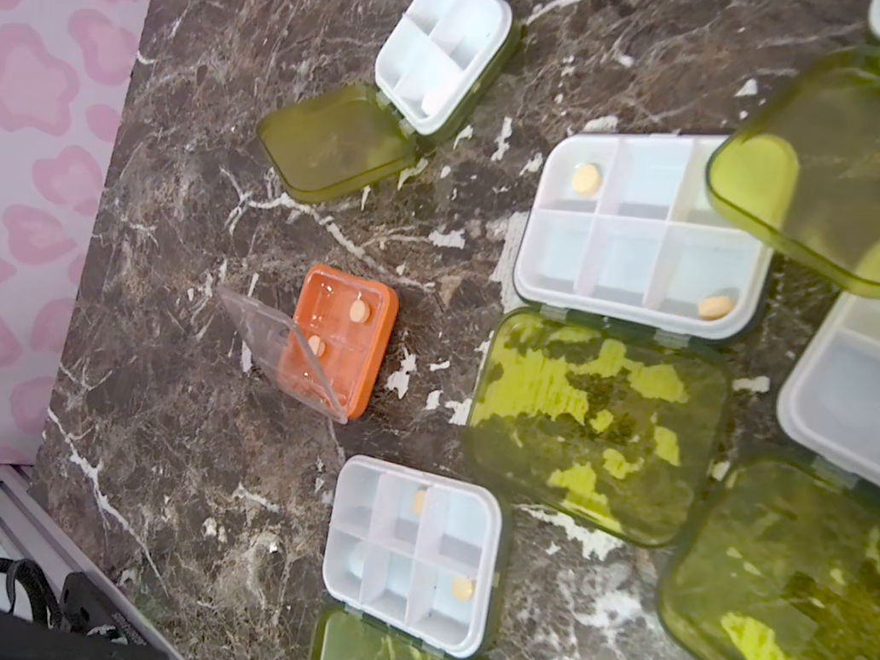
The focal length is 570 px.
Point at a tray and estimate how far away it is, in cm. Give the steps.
Position in the image: (627, 252)
Opposite edges: (630, 320), (670, 136)
Span in pixels = √((670 - 630)² + (320 - 136)²) = 188 px
True span ≈ 6.6 cm
Distance from the camera = focal length · true span / span in pixels = 570 · 6.6 / 188 = 20.0 cm
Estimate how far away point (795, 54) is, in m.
0.206
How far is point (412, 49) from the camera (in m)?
0.297
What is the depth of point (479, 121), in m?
0.287
